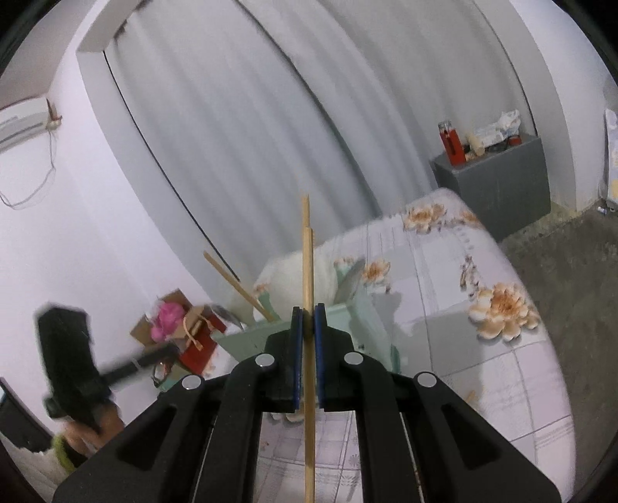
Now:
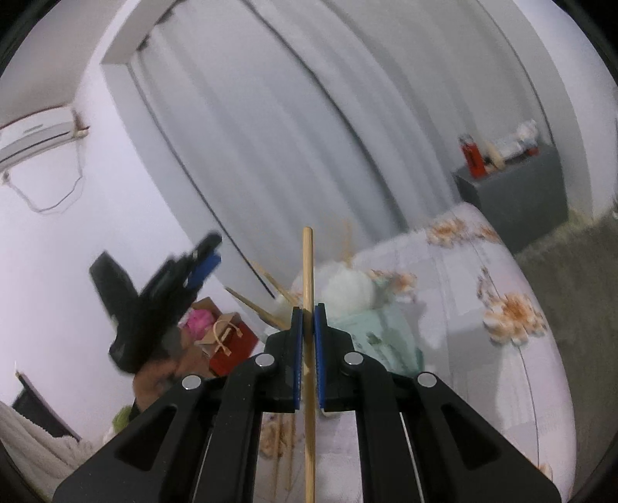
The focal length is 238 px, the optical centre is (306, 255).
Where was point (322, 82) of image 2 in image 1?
[296, 66]
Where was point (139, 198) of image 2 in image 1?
[109, 188]
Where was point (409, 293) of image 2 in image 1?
[382, 282]
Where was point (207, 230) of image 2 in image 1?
[177, 219]
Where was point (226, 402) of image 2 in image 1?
on the gripper
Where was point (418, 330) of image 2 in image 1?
[393, 324]
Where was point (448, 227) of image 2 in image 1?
[426, 213]
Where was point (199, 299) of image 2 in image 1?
[169, 291]
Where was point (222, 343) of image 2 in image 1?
[193, 336]
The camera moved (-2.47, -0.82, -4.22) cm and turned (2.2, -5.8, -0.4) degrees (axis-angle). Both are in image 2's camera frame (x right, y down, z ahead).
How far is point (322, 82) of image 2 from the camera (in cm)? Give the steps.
In image 1: (296, 66)
Lens distortion: too large to triangulate
Estimated depth ≈ 84.3 cm
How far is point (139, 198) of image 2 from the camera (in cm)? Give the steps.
In image 1: (109, 188)
Lens distortion: too large to triangulate
Estimated depth ≈ 117.6 cm
